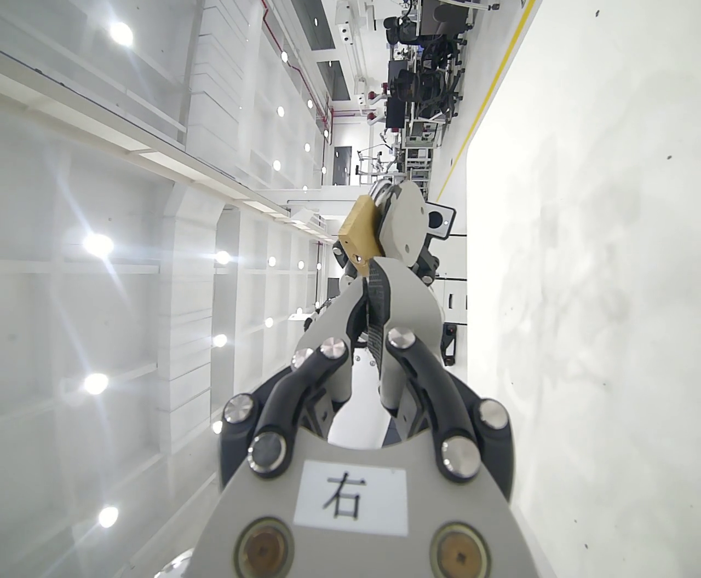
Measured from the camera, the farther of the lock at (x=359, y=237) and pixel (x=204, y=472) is pixel (x=204, y=472).
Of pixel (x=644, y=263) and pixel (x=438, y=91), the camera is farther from pixel (x=438, y=91).
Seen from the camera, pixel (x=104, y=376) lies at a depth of 10 ft.
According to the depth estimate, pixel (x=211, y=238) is 15 ft from the camera.
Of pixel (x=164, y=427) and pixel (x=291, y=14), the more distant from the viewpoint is pixel (x=291, y=14).
